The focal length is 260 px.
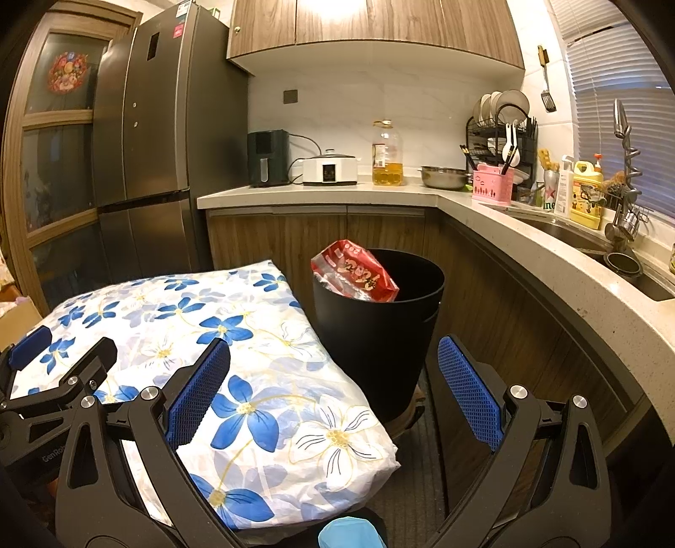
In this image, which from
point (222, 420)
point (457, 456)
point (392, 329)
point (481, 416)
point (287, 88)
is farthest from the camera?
point (287, 88)

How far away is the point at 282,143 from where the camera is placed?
1.223 metres

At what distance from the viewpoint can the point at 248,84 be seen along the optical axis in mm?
1230

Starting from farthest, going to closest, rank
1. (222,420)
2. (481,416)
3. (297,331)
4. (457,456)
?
(457,456) → (297,331) → (222,420) → (481,416)

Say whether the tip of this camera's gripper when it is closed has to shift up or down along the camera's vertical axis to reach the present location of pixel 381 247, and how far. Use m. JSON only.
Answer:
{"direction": "up", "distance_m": 0.119}

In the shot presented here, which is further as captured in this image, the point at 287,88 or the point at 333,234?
the point at 287,88

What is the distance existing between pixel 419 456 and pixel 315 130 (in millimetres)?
1651

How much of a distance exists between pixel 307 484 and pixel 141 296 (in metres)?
0.522

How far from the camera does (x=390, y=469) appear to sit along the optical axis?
7.41 inches

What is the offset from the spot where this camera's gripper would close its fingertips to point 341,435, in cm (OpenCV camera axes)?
(0.6, 13.3, 9.2)

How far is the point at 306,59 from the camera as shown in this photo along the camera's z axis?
1.053 meters

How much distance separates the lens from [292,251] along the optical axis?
3.390 ft

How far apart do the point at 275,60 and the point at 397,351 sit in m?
1.484

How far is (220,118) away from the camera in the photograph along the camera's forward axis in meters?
1.038

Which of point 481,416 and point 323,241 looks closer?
point 481,416

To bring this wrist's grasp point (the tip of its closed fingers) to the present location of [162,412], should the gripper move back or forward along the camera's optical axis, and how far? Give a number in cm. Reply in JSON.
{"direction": "back", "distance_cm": 6.9}

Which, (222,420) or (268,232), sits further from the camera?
(268,232)

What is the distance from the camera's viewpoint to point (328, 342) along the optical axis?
40.0 centimetres

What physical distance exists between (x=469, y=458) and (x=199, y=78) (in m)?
1.641

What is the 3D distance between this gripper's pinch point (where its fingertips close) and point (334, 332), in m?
0.259

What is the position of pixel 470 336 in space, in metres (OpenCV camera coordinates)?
(0.358, 0.178, 0.591)

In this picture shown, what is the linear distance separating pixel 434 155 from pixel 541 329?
1289 millimetres

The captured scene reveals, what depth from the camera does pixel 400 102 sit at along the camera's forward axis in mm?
1219

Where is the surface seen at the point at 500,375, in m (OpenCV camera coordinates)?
(0.332, 0.215, 0.402)

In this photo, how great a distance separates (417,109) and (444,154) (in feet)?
1.029

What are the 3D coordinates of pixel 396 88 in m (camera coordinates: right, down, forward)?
(0.361, -1.040, 1.186)

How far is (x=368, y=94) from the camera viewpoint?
122.2 centimetres
